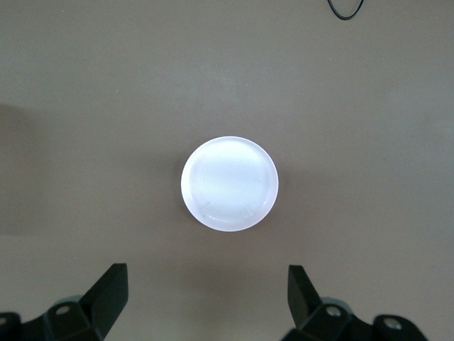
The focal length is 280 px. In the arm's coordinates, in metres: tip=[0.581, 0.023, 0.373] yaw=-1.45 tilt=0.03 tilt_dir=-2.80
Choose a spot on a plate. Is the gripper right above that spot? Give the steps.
Plate: pixel (229, 177)
Spot straight below the gripper: (219, 174)
Error right in the image ≈ 0.019 m
Error up in the image ≈ -0.004 m
Image right, in the arm's axes = (cos(yaw), sin(yaw)) = (cos(-1.45), sin(-1.45)) = (0.121, -0.993)
Image up, in the arm's axes = (-sin(yaw), cos(yaw)) = (0.993, 0.121)
Move = error right × image right + error up × image up = 0.019 × (0.121, -0.993) + (-0.004) × (0.993, 0.121) = (-0.002, -0.019) m
New position = tip + move = (0.581, 0.023) + (-0.002, -0.019) = (0.579, 0.004) m
Length of the move = √((-0.002)² + (-0.019)²) = 0.019 m
Lined up (within 0.02 m)? 0.019 < 0.02, so yes
